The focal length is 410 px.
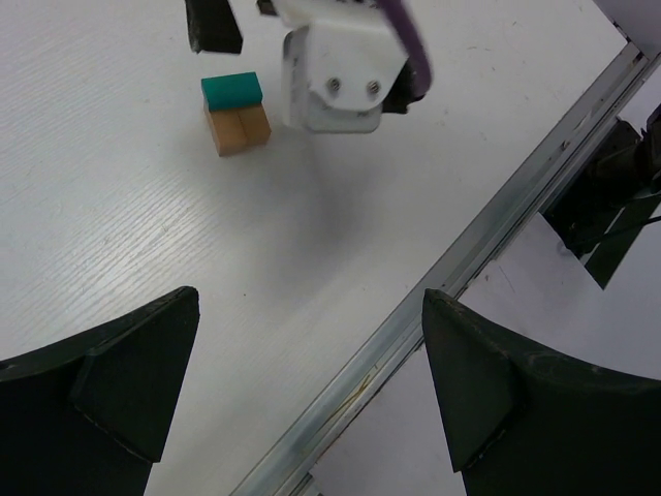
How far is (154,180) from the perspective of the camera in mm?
361

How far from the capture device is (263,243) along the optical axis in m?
0.378

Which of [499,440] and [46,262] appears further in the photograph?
[46,262]

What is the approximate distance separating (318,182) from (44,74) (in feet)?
0.853

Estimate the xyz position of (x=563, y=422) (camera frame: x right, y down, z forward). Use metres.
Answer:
(0.037, 0.026, 0.061)

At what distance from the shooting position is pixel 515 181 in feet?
1.561

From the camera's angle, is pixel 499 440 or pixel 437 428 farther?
pixel 437 428

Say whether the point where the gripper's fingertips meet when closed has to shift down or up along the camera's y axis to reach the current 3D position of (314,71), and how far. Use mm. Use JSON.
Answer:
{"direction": "up", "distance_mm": 90}

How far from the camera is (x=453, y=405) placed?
0.113 m

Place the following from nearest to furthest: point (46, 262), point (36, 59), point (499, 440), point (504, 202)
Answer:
1. point (499, 440)
2. point (46, 262)
3. point (36, 59)
4. point (504, 202)

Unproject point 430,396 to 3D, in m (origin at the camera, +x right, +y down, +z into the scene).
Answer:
(0.104, 0.140, 0.392)

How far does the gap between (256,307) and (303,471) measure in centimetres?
15.0

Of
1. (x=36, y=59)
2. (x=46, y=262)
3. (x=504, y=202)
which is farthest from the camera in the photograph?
(x=504, y=202)

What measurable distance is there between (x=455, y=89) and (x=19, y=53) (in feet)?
1.441

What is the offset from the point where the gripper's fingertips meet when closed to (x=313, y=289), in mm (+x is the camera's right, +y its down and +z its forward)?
(-3, 19, 234)

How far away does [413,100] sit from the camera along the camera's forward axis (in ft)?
0.606

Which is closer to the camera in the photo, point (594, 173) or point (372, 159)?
point (372, 159)

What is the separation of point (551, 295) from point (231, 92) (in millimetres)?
399

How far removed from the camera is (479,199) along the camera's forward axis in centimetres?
45.5

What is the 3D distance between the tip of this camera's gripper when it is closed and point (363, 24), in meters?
0.109

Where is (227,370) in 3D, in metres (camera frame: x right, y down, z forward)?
(-0.082, 0.102, 0.350)

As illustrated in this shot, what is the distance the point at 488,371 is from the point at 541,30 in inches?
23.77

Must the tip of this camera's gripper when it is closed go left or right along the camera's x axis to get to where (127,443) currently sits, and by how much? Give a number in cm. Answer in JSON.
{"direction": "left", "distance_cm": 4.2}

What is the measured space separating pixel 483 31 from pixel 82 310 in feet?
1.780

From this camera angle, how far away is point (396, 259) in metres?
0.412

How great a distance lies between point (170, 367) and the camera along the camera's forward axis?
0.125 m

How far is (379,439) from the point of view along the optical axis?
1.217 feet
